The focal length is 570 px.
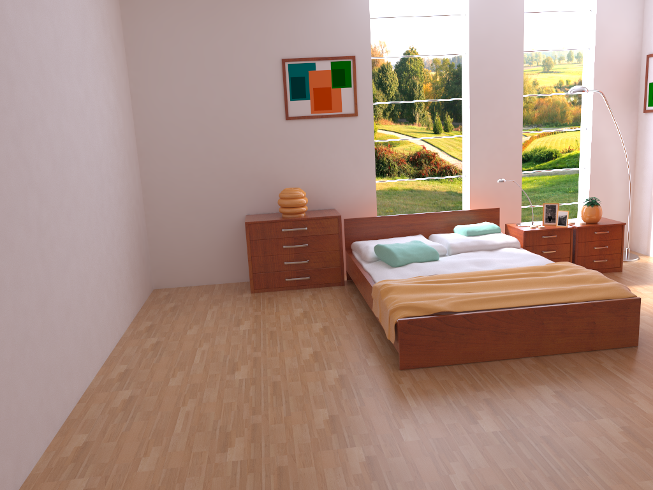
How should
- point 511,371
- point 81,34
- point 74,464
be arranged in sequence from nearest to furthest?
point 74,464 < point 511,371 < point 81,34

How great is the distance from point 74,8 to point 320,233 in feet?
7.95

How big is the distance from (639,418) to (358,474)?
1.32 m

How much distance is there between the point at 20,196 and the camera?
2486 mm

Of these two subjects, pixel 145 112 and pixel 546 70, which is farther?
pixel 546 70

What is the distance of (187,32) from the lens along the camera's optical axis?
15.6ft

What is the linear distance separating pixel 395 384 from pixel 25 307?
182 centimetres

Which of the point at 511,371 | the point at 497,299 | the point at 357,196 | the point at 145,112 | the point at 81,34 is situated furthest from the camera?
the point at 357,196

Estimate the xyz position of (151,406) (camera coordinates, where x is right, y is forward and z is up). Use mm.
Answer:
(-897, 2899, -829)

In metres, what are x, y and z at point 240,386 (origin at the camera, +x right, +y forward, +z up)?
(-0.47, 3.08, -0.77)

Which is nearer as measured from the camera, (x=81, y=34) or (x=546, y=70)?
(x=81, y=34)

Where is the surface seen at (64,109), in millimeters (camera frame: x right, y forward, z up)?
(-1454, 3140, 752)

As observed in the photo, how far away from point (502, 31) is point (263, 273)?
3023 millimetres

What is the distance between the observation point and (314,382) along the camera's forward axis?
10.1 ft

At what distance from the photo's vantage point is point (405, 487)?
2.15 metres

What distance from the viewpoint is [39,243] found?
2.66 m

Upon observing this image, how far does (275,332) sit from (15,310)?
1.82 metres

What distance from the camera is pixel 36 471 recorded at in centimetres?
238

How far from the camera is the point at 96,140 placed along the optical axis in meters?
3.71

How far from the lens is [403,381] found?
3031 millimetres

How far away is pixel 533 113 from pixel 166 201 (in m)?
4.71

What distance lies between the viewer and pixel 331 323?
3997 millimetres
